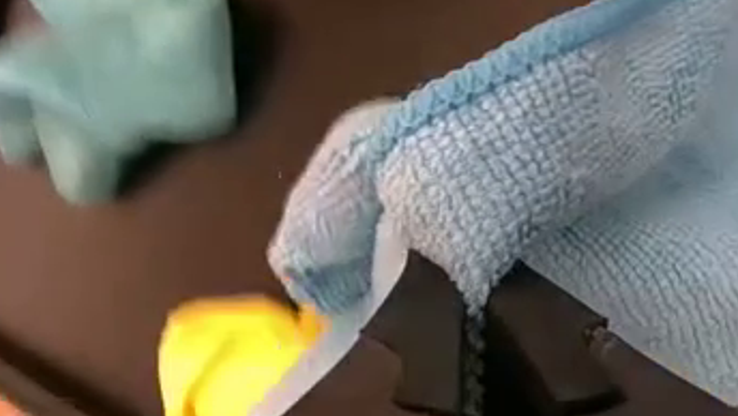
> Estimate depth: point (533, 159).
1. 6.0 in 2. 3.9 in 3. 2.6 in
2.
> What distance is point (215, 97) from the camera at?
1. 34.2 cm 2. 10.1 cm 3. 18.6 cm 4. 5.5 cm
1.
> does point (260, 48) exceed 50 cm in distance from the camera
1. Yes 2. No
2.
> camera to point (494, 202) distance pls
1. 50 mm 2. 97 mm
2.
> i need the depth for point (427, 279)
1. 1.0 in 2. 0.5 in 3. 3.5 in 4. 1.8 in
3.
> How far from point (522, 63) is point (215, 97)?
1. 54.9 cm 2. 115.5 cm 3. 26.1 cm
3.
